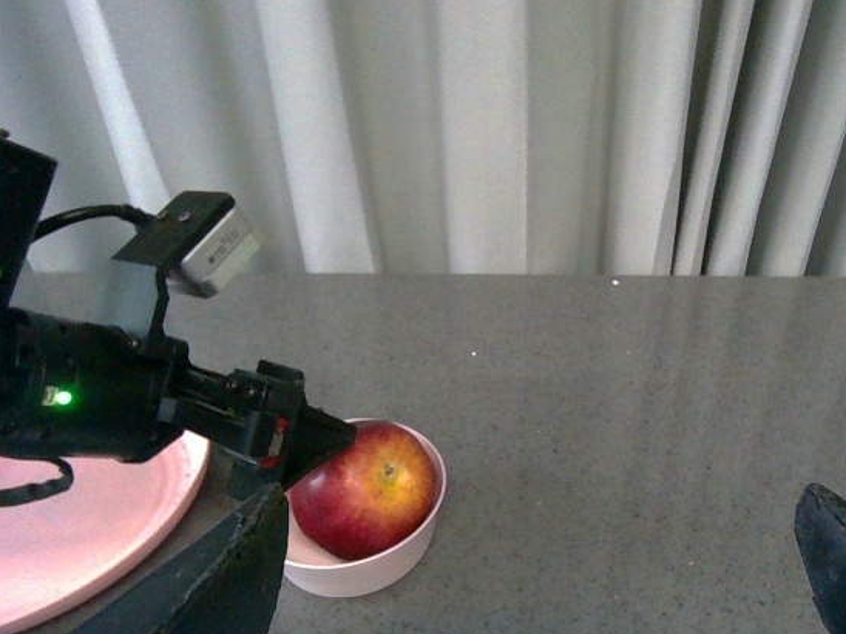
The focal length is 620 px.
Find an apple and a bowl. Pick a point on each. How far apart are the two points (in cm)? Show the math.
Apple: pixel (369, 495), depth: about 34.6 cm
Bowl: pixel (314, 571), depth: about 33.8 cm
Gap across the image: about 5.0 cm
Depth gap = 34.6 - 33.8 = 0.8 cm
Total distance = sqrt(gap across the image^2 + depth gap^2) = sqrt(5.0^2 + 0.8^2) = 5.1 cm
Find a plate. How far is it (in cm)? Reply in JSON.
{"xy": [67, 545], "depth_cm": 38.6}
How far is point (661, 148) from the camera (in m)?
0.607
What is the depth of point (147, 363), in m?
0.260
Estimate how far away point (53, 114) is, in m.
0.665
